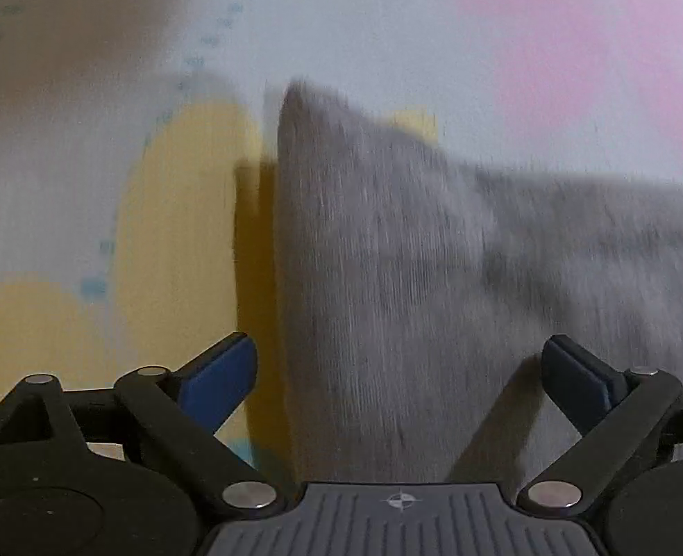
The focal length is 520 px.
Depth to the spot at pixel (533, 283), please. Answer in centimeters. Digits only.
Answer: 16.1
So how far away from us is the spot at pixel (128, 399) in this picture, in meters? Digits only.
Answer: 0.091
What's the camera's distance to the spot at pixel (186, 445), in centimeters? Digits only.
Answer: 7.7
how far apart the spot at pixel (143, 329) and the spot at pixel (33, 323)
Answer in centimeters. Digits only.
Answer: 4.8
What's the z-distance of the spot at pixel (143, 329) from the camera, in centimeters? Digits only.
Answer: 18.3
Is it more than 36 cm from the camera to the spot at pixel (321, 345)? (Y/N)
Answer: N.
